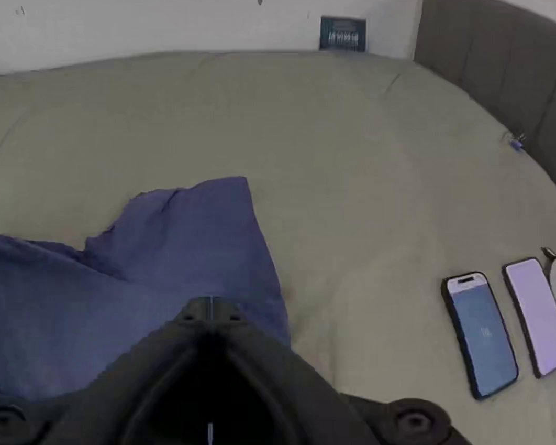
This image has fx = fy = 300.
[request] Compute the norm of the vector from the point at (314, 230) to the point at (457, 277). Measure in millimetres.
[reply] 193
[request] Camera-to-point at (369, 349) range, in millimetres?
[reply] 278
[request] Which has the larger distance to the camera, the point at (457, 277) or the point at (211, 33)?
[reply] point at (211, 33)
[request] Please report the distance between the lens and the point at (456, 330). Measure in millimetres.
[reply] 292
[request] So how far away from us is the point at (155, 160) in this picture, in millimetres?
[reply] 432
